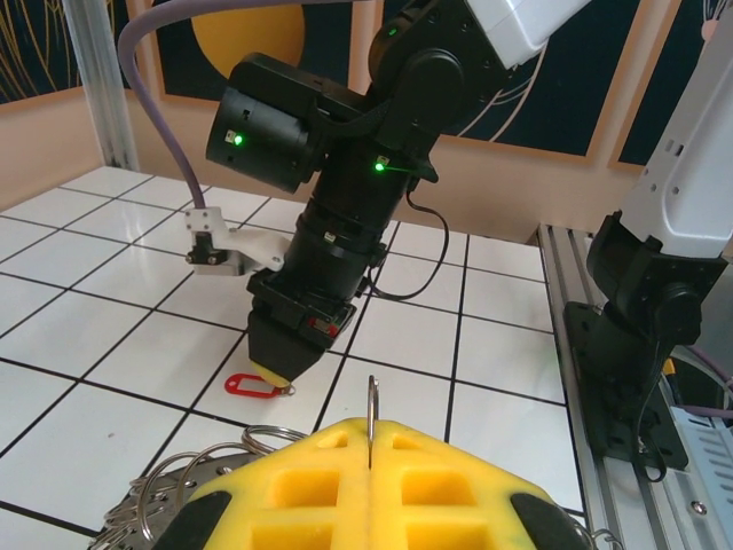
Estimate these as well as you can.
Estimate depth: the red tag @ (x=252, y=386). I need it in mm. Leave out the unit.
378
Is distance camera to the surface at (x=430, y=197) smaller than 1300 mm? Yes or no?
yes
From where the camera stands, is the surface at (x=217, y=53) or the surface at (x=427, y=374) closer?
surface at (x=427, y=374)
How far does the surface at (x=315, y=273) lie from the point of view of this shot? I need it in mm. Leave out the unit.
290
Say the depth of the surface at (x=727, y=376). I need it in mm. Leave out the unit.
419
